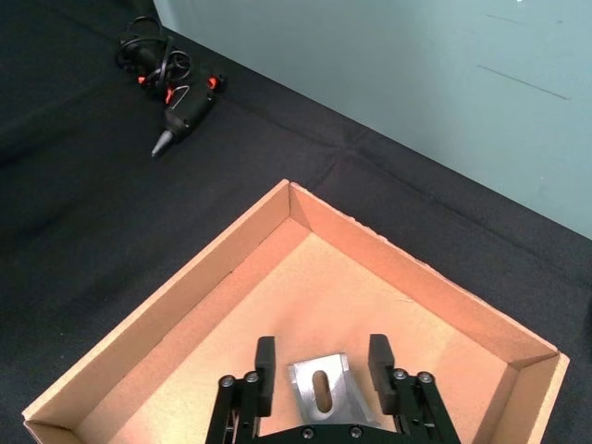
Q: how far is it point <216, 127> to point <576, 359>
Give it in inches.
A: 14 in
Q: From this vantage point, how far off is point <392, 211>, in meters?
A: 0.31 m
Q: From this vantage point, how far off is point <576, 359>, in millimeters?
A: 238 mm
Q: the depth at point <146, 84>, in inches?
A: 14 in
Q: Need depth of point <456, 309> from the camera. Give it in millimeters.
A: 237 mm
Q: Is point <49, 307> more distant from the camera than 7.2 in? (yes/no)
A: yes
